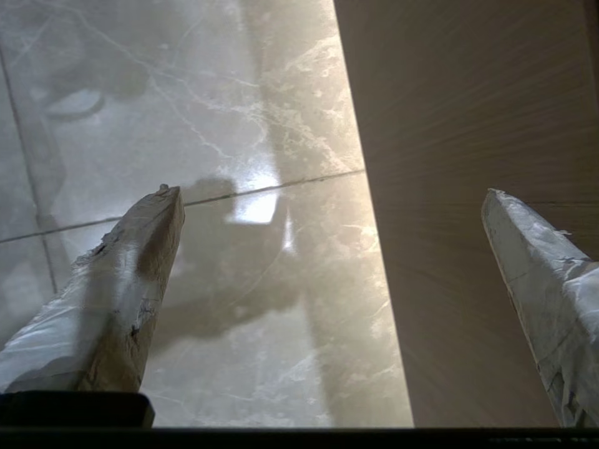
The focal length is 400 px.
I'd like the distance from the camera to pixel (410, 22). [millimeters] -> about 246 millimeters
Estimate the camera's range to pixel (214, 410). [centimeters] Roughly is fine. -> about 61 centimeters
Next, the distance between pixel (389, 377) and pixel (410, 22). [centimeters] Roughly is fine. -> about 55 centimeters
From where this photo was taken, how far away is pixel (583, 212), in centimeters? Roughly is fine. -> about 15 centimeters
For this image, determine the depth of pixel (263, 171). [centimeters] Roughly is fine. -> about 60 centimeters
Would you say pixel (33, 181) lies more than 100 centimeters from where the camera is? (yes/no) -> no
